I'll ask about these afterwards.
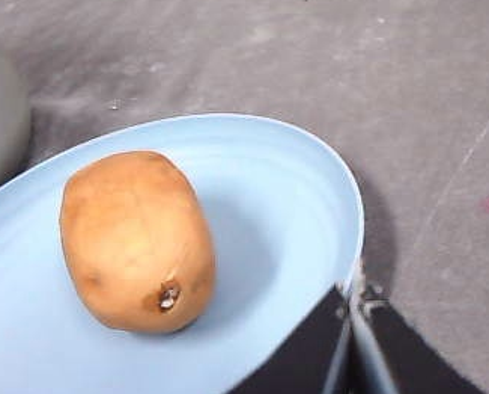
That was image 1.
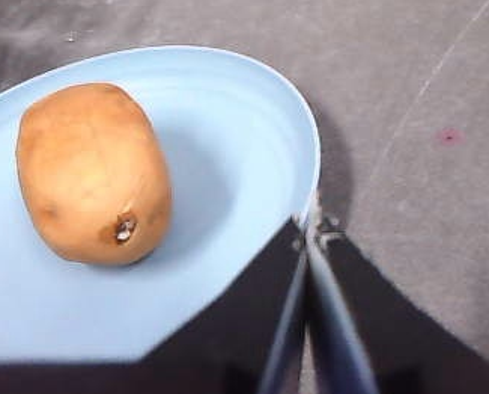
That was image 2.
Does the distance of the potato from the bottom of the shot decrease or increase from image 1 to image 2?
Increase
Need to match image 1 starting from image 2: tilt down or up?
Up
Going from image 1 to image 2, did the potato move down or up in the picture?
Up
